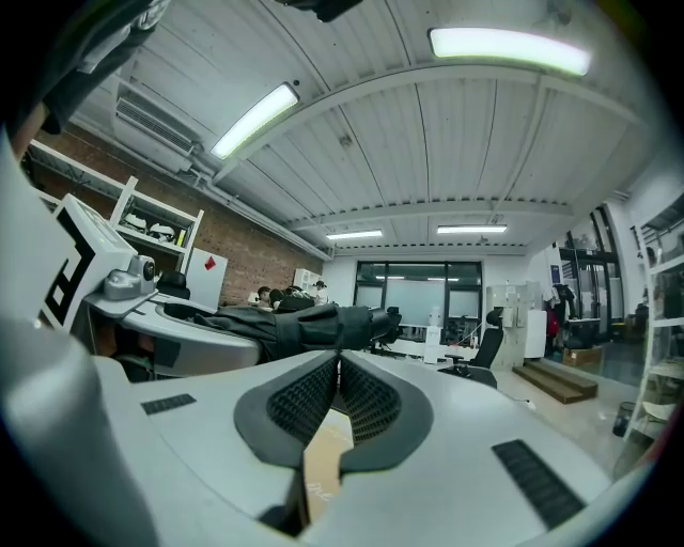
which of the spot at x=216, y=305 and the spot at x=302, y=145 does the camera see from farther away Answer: the spot at x=216, y=305
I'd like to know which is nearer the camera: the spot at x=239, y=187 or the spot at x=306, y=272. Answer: the spot at x=239, y=187
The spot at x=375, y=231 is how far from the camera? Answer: 9.7 feet
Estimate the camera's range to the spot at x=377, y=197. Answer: 8.4 feet
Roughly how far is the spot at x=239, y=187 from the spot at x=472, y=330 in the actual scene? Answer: 20.1 feet
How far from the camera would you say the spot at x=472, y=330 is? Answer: 10.8 feet
